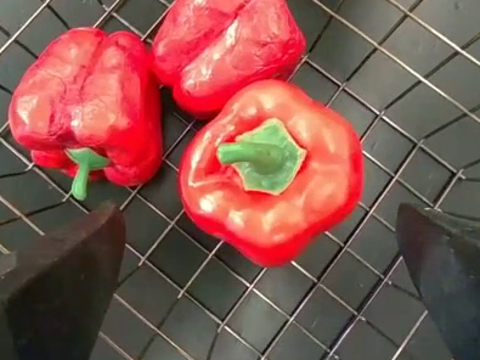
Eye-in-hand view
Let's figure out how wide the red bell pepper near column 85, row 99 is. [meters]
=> I'd put it at 0.07 meters.
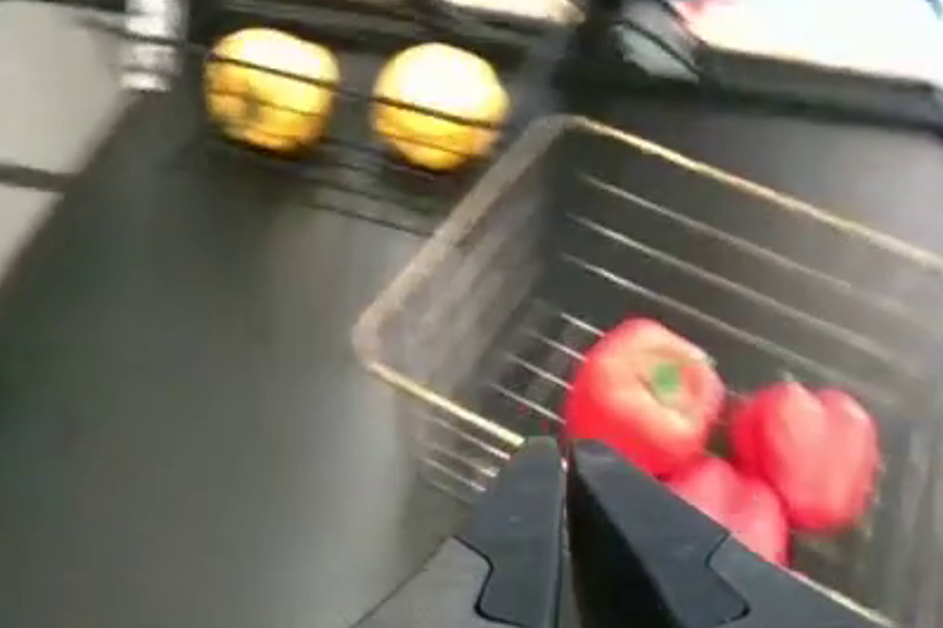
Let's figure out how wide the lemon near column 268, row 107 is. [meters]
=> I'd put it at 0.09 meters.
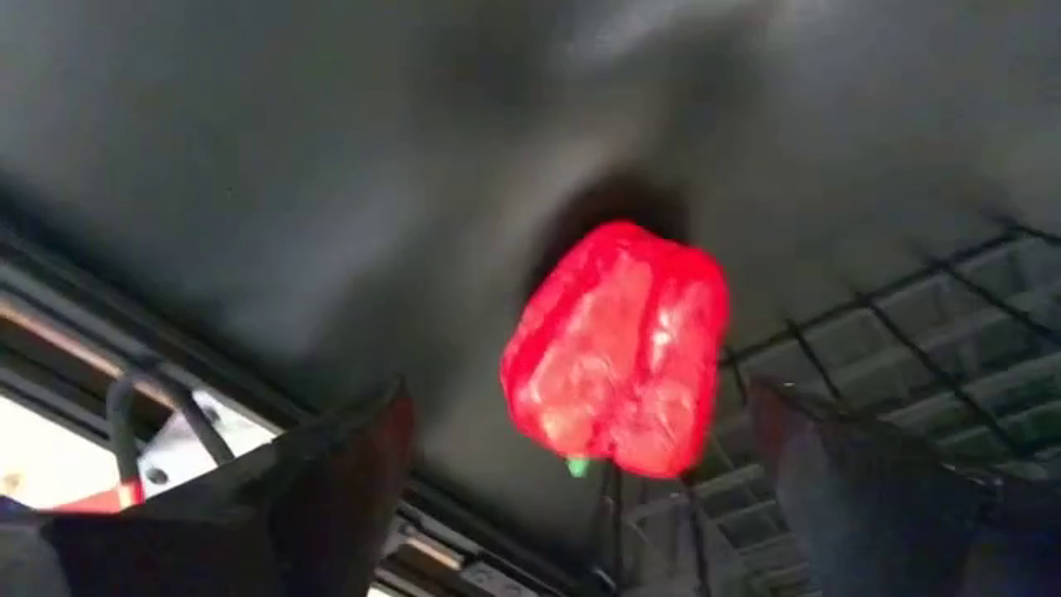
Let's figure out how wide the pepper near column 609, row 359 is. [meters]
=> I'd put it at 0.06 meters.
